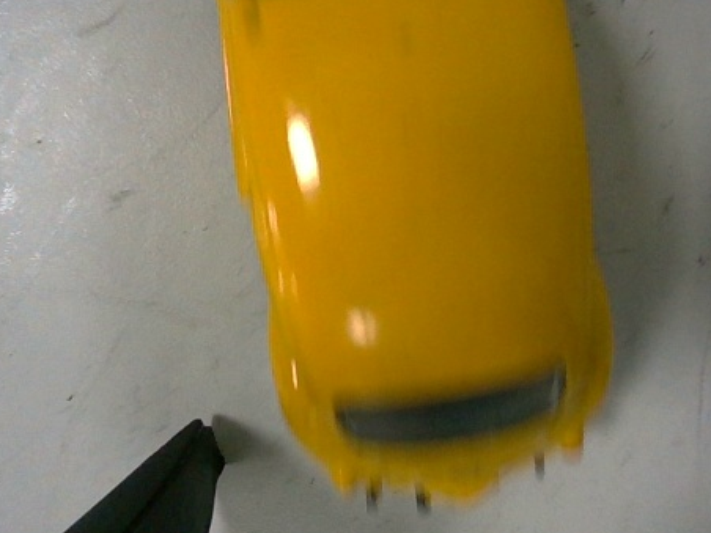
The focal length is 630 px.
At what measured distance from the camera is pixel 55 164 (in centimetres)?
10.0

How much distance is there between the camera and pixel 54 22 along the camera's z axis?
0.097 meters

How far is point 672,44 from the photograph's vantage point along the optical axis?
95 mm

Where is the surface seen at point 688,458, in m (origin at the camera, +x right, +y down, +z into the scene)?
(0.059, 0.034, 0.106)

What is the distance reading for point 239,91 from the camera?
0.074 meters

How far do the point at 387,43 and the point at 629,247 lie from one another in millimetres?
57

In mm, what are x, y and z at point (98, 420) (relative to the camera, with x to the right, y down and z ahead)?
(-43, 26, 106)

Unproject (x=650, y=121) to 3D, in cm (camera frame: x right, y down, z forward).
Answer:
(4.6, -2.3, 9.6)

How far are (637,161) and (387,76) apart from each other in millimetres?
52

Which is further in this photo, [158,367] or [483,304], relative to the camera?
[158,367]

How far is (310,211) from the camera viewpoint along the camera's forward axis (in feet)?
0.230

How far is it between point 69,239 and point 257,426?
43 millimetres

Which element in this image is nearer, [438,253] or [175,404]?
[438,253]

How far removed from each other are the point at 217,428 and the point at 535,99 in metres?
0.073

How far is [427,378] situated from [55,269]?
2.58 inches

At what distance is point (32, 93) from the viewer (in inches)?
3.90

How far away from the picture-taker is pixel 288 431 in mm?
106

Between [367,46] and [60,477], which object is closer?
[367,46]

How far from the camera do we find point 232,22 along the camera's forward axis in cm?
7.2

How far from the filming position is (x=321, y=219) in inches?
2.74

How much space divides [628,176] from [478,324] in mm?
46
